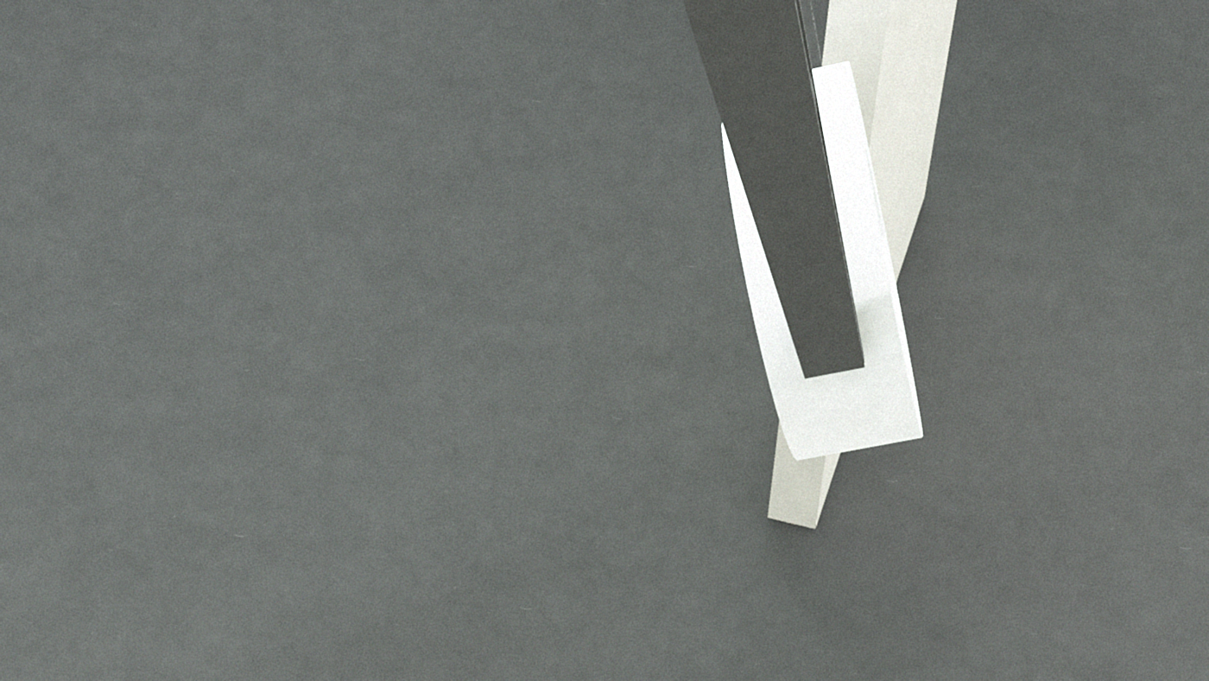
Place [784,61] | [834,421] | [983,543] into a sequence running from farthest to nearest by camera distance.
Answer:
[983,543] → [834,421] → [784,61]

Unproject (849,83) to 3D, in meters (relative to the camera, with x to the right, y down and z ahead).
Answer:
(0.035, -0.037, 0.269)

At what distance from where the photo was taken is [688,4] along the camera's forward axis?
21.4 centimetres

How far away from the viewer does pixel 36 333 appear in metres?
1.939

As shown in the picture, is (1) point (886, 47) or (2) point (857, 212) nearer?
(2) point (857, 212)

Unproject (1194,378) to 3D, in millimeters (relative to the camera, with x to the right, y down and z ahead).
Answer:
(610, 40, 1946)

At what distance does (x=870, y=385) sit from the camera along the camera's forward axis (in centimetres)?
26.4

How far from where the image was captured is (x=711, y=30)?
217 mm

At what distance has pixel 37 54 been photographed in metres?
2.392

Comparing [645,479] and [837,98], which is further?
[645,479]

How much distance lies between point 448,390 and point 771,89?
5.503 ft

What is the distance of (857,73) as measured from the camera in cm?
145.5

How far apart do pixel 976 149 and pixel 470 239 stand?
0.641 m

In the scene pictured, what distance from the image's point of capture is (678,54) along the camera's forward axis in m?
2.448

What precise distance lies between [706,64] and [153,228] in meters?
1.946

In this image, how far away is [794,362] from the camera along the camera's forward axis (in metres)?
0.262

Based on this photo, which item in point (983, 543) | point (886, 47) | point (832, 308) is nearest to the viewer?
point (832, 308)

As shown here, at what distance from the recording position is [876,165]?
5.156ft

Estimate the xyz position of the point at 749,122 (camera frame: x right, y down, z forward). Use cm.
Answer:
(1.7, -2.6, 22.6)

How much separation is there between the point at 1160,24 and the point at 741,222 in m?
2.451

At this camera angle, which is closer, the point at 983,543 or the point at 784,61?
the point at 784,61

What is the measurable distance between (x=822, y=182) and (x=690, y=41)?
2.276 metres

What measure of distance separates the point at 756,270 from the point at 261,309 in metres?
1.766
